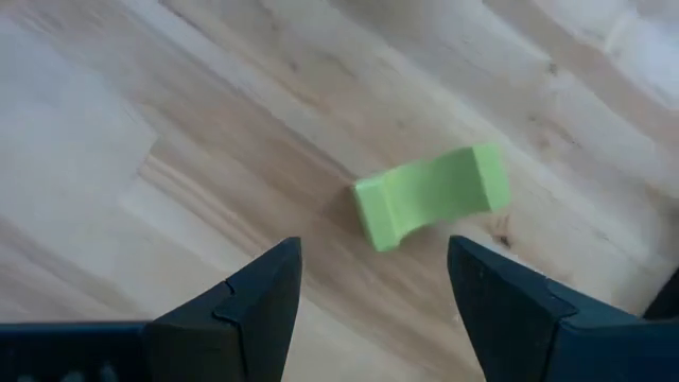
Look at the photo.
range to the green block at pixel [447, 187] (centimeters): 15.1
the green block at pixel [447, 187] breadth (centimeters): 2.8
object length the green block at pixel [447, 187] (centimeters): 6.3
